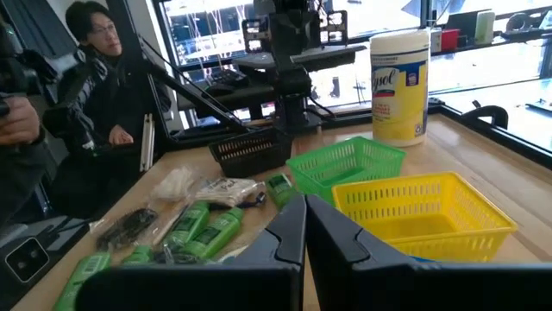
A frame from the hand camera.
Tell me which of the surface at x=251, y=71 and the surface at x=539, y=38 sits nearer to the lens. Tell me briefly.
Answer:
The surface at x=251, y=71 is in front.
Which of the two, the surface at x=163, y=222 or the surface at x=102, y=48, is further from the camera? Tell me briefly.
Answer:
It would be the surface at x=102, y=48.
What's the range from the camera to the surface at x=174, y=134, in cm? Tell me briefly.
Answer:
78.0 cm from the camera.
